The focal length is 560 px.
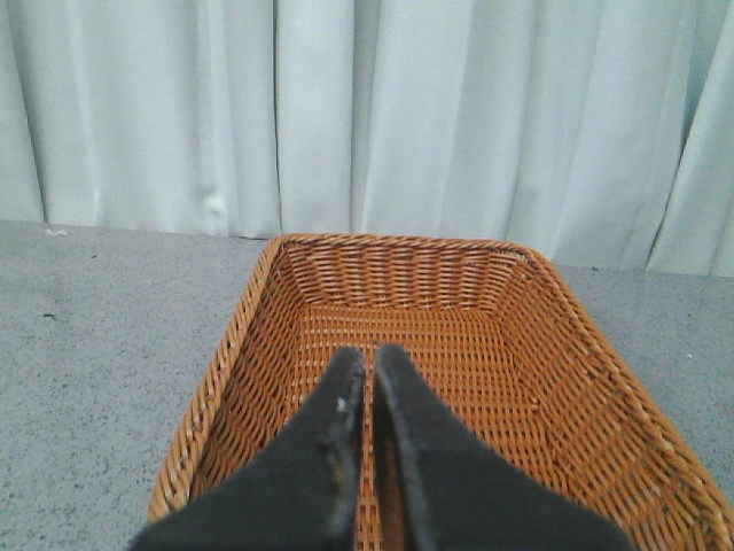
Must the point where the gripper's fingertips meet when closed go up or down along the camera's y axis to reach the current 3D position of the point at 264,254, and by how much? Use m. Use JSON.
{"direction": "up", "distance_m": 0.032}

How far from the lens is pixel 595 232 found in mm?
635

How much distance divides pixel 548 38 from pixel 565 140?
0.354 ft

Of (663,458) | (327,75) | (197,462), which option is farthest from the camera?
(327,75)

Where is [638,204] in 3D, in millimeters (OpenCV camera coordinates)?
(293, -52, 616)

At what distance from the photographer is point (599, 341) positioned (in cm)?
36.5

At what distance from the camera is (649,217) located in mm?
626

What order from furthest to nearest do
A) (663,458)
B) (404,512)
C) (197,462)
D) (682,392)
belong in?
1. (682,392)
2. (663,458)
3. (197,462)
4. (404,512)

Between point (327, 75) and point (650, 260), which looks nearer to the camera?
point (327, 75)

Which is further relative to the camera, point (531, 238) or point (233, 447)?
point (531, 238)

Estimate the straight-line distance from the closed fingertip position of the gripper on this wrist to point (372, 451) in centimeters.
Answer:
1.2

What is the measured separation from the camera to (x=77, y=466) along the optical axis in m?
0.33

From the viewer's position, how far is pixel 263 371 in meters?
0.36

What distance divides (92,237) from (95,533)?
424 millimetres

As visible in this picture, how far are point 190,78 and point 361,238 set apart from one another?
0.27 m

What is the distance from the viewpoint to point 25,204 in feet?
2.19

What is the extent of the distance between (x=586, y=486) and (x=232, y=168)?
0.47m

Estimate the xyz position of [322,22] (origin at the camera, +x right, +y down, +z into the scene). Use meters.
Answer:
(-0.044, -0.227, 0.562)

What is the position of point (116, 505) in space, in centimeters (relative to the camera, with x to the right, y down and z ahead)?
(-13.4, 13.5, 30.5)

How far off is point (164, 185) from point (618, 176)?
19.67 inches

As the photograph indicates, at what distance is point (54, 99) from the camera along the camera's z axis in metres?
0.63

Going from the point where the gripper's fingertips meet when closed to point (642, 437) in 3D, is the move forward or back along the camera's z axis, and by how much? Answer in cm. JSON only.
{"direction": "forward", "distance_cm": 17.6}

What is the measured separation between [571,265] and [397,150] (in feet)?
0.80

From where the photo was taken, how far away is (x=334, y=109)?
0.59 meters

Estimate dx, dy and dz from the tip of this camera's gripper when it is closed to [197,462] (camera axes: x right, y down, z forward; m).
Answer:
(-0.074, 0.059, 0.133)

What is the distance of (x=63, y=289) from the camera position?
52.4 centimetres

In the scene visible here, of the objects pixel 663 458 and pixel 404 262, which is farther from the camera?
pixel 404 262
